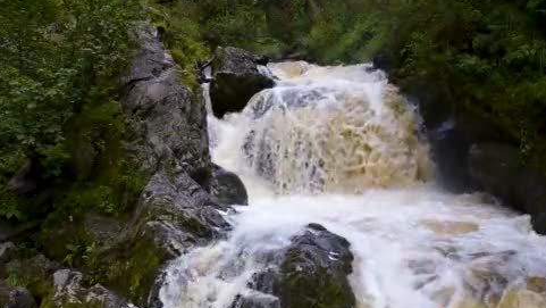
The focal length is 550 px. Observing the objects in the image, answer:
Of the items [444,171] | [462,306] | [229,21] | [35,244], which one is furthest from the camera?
[229,21]

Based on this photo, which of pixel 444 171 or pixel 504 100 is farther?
pixel 444 171

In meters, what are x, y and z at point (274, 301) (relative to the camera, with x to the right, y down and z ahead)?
(0.01, 1.57, 5.83)

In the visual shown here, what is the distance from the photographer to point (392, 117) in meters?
11.5

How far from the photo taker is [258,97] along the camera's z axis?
12988 millimetres

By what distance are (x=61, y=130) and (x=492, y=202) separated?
6966 mm

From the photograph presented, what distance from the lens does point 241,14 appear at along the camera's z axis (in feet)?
70.5

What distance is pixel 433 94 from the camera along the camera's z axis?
35.5ft

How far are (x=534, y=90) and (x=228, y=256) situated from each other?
190 inches

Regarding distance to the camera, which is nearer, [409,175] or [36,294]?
[36,294]

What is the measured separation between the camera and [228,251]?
6.60 metres

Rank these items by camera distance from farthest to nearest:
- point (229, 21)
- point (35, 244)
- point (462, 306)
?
point (229, 21), point (35, 244), point (462, 306)

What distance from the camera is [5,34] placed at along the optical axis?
8.35 m

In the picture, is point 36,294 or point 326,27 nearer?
point 36,294

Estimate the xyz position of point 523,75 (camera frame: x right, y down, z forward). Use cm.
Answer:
(369, -115, 807)

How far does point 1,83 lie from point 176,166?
9.08 feet

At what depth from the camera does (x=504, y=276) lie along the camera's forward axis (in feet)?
19.9

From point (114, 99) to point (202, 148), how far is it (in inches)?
65.4

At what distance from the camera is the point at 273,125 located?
39.4ft

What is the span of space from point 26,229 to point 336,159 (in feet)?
19.6

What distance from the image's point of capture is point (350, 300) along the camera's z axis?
5.92 m

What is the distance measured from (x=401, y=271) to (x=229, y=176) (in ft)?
14.4

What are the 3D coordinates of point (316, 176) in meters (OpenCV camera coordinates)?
(0.87, 0.46, 11.04)
